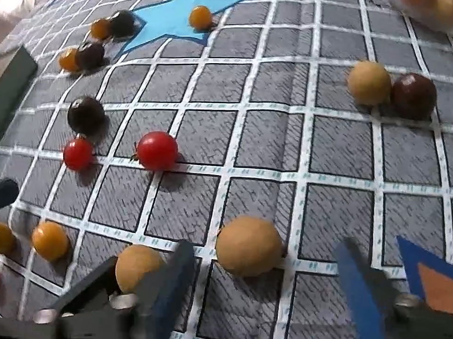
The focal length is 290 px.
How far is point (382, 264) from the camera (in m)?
0.118
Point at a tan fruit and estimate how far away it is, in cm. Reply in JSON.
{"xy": [248, 245], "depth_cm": 10.8}
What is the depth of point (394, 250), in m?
0.120
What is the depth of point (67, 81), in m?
0.203
